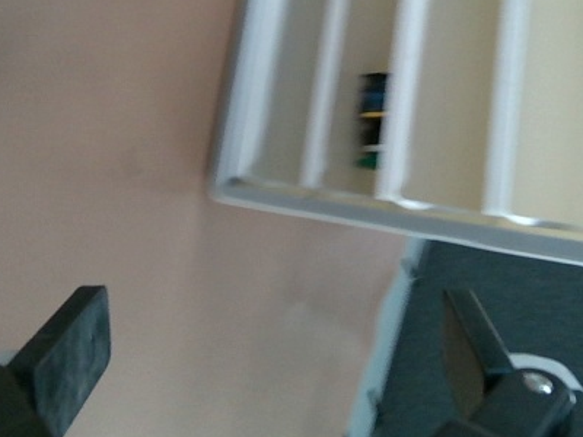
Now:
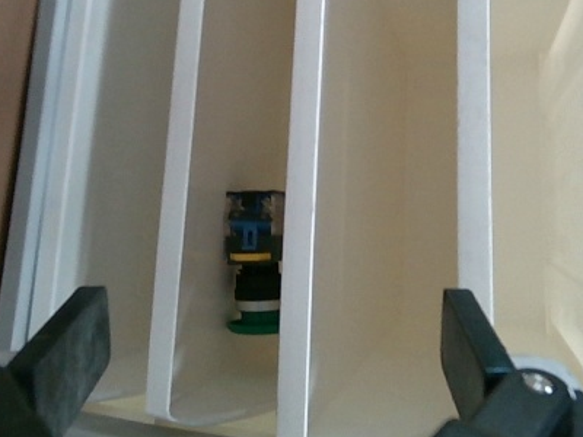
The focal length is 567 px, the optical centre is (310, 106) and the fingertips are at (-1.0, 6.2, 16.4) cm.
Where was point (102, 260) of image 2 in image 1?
[278, 113]
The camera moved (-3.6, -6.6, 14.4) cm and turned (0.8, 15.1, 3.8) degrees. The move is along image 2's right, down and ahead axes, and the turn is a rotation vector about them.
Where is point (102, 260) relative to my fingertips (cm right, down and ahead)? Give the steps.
Same point in image 1: (278, 113)
Lens distortion: small
With the camera's turn undone = (278, 113) rotated by (-0.8, -15.1, -3.8) degrees = (123, 129)
Disparity in y = 129 - 260 = -131 px
Pixels from centre = 129 - 106 = 23 px
Depth = (focal length * move down - pixels from centre * move ahead) / disparity = (567 * (-6.6) - 23 * 14.4) / (-131) = (-3742.2 - 331.2) / (-131) = -4073.4 / (-131) = 31.1 cm
Right of the camera = (x - centre x) * depth / focal length = (102 - 310) * 31.1 / 567 = -11.4 cm
Down from the camera = (y - centre y) * depth / focal length = (260 - 106) * 31.1 / 567 = 8.4 cm
Offset = (right, down, depth) - fingertips = (-11.4, 8.4, 31.1) - (-1.0, 6.2, 16.4) = (-10.4, 2.2, 14.7) cm
Would closing now pinch that exact spot? no
